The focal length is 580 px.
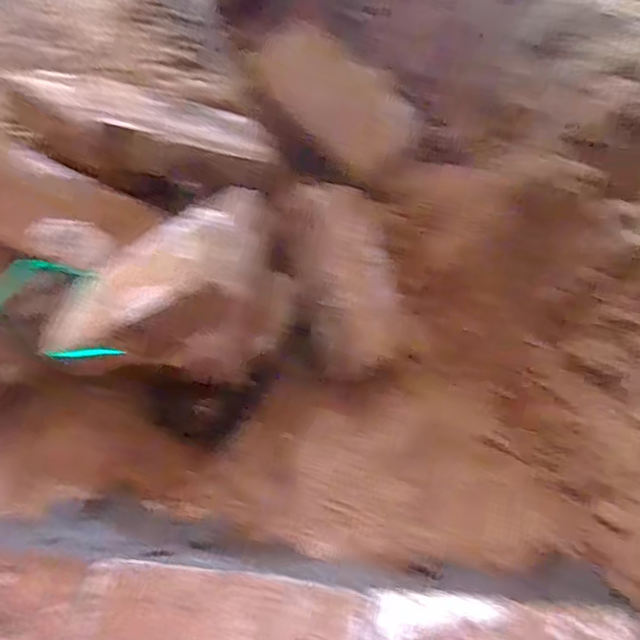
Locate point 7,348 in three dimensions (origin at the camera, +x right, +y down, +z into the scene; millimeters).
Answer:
(-392, 35, 721)

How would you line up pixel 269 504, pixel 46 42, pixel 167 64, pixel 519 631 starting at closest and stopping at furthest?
pixel 519 631 < pixel 269 504 < pixel 167 64 < pixel 46 42

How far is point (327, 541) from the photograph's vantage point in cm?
65.3

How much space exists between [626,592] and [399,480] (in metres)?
0.264

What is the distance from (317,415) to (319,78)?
1.575 feet

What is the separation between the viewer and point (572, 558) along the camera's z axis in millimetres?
643

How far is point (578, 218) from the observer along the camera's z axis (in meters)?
0.787

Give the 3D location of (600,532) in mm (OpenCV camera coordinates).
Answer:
(315, 238, 646)

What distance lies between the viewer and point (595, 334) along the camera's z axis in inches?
30.66

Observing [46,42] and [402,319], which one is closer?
[402,319]

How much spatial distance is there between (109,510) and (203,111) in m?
0.536

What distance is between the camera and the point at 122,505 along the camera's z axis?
682 mm

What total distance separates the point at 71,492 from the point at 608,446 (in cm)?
66.5

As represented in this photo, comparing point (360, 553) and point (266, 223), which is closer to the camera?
point (360, 553)

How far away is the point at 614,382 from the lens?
0.755 m

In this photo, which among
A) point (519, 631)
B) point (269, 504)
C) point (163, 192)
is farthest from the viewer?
point (163, 192)

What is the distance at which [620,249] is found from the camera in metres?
0.779

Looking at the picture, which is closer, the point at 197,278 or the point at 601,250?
the point at 197,278

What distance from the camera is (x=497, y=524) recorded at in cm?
65.2

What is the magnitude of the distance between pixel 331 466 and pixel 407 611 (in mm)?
211

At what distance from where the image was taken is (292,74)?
835 mm

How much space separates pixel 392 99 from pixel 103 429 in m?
0.582

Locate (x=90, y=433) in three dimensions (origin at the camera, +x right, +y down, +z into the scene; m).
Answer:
(-0.285, 0.141, 0.713)
